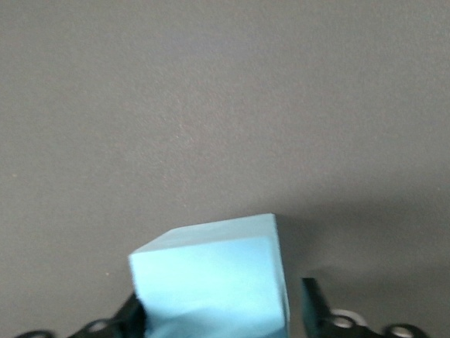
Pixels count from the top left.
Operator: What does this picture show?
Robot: A light blue block sits between the two black fingers of a gripper, against a plain grey surface.
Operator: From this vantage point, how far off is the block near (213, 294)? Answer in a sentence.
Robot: I'd say 11.9 centimeters.
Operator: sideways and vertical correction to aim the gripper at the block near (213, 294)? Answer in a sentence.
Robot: Correction is 0.4 centimeters to the left and 2.4 centimeters up.
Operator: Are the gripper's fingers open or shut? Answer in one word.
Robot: Open
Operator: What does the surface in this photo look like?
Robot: It is a plain, flat grey surface with a few tiny specks.
